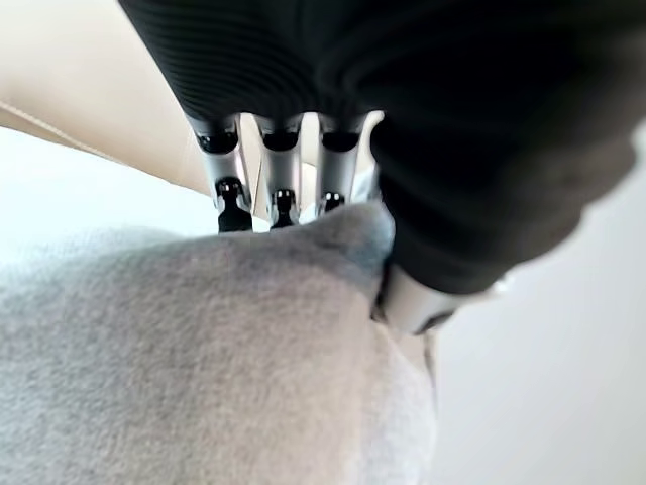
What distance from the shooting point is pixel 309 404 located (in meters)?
0.09

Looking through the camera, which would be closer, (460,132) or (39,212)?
(460,132)

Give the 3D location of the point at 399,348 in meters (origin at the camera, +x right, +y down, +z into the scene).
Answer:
(0.022, 0.028, 0.101)

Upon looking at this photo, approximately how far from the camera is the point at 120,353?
7.9 cm

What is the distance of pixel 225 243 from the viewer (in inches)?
3.69

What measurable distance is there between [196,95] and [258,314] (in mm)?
58

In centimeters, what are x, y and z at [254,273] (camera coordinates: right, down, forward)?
(-2.1, 0.4, 9.0)

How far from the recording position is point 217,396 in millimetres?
79

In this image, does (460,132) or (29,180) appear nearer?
(460,132)

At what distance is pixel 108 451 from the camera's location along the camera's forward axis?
0.07m

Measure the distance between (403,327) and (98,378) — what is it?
0.269 ft

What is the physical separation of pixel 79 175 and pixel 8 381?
0.261ft

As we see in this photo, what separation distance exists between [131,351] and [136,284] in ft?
0.06

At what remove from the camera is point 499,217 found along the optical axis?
5.9 centimetres

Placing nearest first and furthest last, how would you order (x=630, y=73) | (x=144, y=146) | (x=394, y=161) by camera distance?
(x=630, y=73) → (x=394, y=161) → (x=144, y=146)

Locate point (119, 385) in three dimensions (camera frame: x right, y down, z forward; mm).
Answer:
(-50, 30, 76)

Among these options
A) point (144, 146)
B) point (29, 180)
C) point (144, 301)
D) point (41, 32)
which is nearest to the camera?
point (144, 301)

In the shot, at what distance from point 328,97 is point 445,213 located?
0.132 feet

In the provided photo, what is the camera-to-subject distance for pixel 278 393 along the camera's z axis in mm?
83

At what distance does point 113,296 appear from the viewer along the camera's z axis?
83 mm

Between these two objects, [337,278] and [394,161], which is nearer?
[394,161]

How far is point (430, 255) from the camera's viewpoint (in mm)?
71

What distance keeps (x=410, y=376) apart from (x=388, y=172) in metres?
0.07
